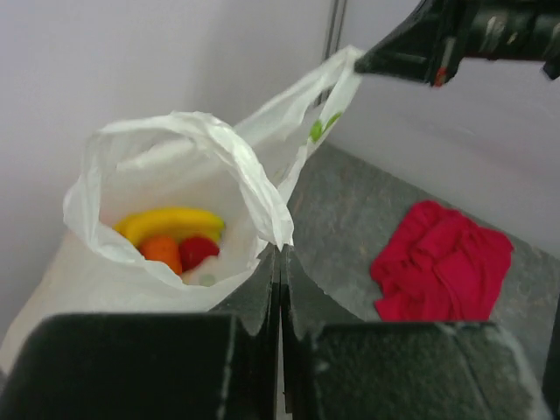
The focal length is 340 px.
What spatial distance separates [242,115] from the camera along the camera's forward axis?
28.38 inches

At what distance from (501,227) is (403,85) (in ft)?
1.365

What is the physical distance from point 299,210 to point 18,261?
0.512 metres

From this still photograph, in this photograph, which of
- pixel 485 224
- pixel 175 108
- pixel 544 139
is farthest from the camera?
pixel 485 224

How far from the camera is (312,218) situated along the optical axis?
765 millimetres

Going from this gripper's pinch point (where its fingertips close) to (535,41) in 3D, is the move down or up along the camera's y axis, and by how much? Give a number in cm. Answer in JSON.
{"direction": "up", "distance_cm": 17.6}

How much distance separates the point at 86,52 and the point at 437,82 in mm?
406

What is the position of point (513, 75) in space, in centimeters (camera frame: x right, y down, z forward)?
(43.4, -25.7, 64.4)

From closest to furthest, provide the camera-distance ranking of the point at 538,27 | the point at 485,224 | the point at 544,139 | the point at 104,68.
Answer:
the point at 538,27 < the point at 104,68 < the point at 544,139 < the point at 485,224

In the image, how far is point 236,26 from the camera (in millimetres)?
578

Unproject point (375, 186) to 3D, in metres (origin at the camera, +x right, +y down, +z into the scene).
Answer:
(0.226, -0.060, 0.854)

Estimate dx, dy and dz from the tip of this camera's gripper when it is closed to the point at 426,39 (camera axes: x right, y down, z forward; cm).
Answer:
(14.4, -19.1, 19.3)

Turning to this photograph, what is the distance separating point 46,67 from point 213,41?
10.15 inches

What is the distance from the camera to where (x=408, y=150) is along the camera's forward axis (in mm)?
866

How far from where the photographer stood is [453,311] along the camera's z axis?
0.617 metres

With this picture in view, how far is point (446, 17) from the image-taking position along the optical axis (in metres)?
0.320

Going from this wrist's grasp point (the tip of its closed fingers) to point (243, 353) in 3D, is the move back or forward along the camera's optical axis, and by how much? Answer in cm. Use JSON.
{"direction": "back", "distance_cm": 10.8}

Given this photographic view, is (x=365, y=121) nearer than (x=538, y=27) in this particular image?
No

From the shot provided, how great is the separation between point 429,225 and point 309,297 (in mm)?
711

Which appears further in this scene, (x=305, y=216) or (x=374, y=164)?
(x=374, y=164)

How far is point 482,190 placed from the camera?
803 millimetres

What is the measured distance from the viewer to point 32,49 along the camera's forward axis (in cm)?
36.3

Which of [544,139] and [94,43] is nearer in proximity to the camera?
[94,43]

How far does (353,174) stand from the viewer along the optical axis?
87.8 cm

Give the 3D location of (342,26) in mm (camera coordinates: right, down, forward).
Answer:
(135, -430, 794)

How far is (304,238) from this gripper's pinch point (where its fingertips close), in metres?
0.580

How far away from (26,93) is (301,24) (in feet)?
1.771
